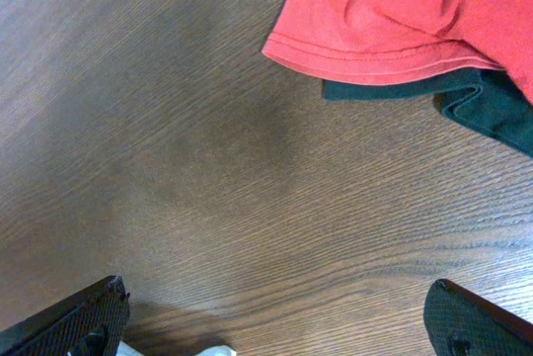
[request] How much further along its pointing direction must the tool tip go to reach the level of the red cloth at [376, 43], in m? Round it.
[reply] 0.15
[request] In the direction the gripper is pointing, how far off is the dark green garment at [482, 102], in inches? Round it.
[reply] 5
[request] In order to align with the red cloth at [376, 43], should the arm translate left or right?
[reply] right
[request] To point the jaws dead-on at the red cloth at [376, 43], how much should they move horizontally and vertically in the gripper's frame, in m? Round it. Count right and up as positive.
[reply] (0.06, 0.06)
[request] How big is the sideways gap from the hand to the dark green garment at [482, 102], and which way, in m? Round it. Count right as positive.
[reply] 0.12
